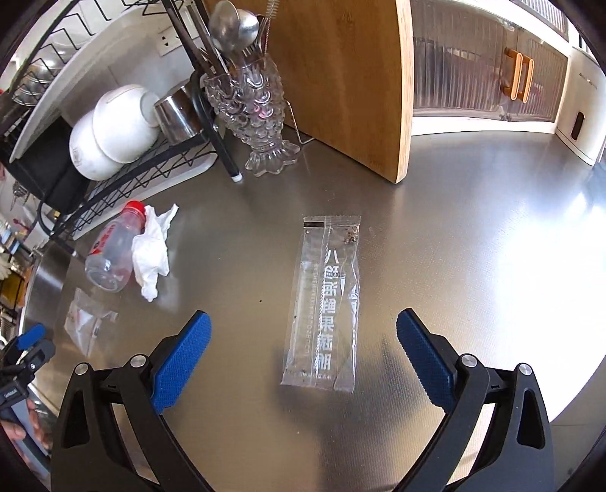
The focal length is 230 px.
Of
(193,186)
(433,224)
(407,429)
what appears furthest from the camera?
(193,186)

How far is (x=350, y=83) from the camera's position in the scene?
0.515 ft

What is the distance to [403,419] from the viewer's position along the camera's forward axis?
110mm

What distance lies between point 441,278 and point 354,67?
0.583 ft

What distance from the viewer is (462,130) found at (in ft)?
0.770

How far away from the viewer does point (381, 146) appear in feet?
0.611

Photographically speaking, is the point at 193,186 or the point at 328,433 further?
the point at 193,186

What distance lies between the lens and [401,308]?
150 mm

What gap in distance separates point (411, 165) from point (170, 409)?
1.086 feet

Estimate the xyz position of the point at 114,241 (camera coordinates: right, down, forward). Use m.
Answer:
(-0.207, -0.008, 0.197)

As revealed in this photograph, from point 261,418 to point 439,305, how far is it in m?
0.149

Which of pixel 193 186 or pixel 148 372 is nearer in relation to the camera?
pixel 148 372

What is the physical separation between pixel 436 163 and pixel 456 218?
0.255 feet

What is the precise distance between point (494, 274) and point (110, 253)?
0.364 m

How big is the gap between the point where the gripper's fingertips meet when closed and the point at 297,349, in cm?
4.1

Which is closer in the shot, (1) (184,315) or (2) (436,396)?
(2) (436,396)

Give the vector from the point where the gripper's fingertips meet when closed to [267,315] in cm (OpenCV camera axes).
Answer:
(-2.7, 1.3, 4.0)

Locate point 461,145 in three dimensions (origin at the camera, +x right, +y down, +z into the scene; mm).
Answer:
(201, -130, 224)

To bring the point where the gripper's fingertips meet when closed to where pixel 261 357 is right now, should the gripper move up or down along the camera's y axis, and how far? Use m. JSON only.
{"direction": "down", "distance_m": 0.041}

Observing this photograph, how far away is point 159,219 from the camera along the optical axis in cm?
25.1

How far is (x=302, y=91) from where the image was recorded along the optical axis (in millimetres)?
217

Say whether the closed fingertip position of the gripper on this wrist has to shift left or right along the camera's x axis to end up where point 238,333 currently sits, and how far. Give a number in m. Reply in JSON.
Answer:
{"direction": "left", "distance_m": 0.051}

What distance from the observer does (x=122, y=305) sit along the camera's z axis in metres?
0.206

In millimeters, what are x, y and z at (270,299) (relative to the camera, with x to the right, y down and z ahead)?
(-24, 39, 176)

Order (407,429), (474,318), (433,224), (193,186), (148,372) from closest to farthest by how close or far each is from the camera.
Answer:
1. (148,372)
2. (407,429)
3. (474,318)
4. (433,224)
5. (193,186)

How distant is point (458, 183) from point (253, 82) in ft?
0.722

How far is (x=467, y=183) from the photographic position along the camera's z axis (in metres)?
0.192
